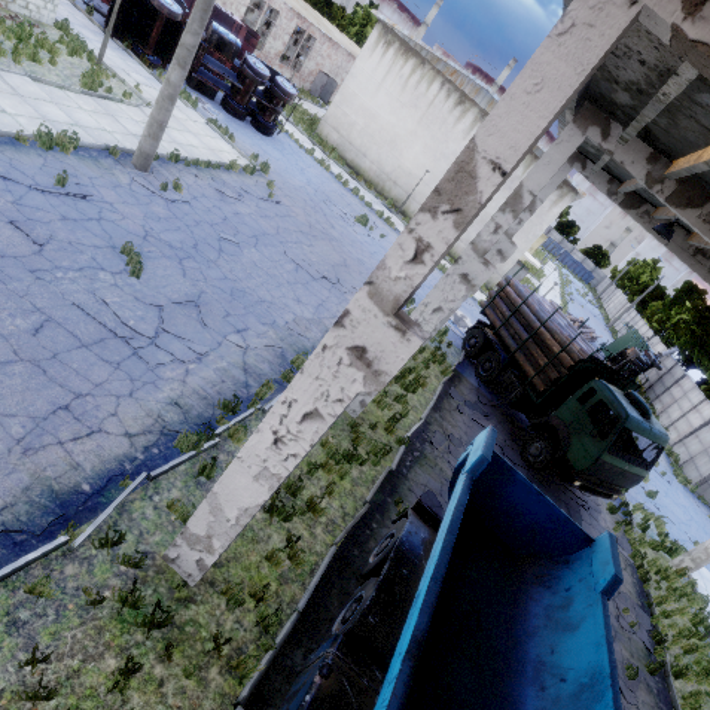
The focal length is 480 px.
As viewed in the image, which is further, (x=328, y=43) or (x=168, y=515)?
(x=328, y=43)

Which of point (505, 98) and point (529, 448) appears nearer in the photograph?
point (505, 98)

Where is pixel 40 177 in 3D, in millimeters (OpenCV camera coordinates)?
(-7134, -4000, 11598)

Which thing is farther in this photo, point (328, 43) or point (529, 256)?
point (328, 43)

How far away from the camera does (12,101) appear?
13448 millimetres

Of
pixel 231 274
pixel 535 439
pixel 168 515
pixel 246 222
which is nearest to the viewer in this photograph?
pixel 168 515

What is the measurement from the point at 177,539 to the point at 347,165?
31.9 metres

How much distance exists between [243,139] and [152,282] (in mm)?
15305

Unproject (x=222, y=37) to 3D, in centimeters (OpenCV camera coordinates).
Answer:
(-599, -1447, 2331)

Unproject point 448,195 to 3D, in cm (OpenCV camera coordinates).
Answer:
(77, -127, 389)

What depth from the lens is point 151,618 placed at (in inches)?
223

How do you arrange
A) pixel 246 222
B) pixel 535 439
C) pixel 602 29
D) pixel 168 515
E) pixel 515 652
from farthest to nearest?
1. pixel 246 222
2. pixel 535 439
3. pixel 168 515
4. pixel 515 652
5. pixel 602 29

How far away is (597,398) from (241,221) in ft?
42.3

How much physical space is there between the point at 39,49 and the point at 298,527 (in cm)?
1829

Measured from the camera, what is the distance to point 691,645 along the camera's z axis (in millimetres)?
12679

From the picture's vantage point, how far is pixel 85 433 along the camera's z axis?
7.34 m

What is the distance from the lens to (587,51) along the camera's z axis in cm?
331

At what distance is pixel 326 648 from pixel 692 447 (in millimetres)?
33328

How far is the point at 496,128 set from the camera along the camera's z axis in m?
3.64

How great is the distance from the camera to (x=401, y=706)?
3648 millimetres

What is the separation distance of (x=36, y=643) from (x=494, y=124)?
21.5 feet

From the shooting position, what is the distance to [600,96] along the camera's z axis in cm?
777

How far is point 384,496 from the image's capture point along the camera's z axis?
10.3 meters
